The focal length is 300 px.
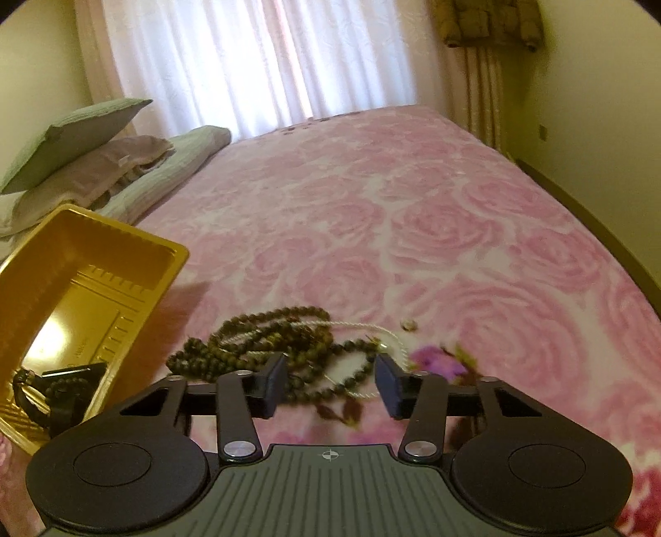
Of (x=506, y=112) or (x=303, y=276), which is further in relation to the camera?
(x=506, y=112)

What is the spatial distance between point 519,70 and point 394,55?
2.710 ft

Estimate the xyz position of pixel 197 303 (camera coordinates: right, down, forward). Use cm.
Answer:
(-14.3, 2.1, 31.7)

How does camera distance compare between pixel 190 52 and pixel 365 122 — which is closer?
pixel 365 122

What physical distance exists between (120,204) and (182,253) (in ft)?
1.539

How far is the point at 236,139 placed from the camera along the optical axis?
70.70 inches

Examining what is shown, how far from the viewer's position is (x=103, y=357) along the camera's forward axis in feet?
0.837

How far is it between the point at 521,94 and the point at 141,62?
2548 millimetres

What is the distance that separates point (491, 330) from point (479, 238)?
12.2 cm

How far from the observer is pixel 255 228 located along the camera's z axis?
442 millimetres

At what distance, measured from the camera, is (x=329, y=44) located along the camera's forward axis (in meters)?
1.374

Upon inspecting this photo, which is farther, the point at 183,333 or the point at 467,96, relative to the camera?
the point at 467,96

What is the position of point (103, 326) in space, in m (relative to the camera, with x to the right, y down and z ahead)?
(-0.255, 0.047, 0.279)

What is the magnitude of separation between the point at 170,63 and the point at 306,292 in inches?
84.22

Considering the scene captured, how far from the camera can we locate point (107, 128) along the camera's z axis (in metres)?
0.622

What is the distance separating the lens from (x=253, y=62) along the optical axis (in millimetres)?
1467

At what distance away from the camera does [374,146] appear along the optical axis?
68.0 cm

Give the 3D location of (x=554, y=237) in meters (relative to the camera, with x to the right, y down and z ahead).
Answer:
(0.233, -0.048, 0.252)

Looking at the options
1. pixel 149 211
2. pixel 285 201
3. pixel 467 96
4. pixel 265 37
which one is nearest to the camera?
pixel 285 201

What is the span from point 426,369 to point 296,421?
9.0cm

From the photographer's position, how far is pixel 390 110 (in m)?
1.051

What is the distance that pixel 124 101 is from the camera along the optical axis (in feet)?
2.144

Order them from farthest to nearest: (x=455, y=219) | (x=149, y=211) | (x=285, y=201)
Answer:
(x=149, y=211)
(x=285, y=201)
(x=455, y=219)
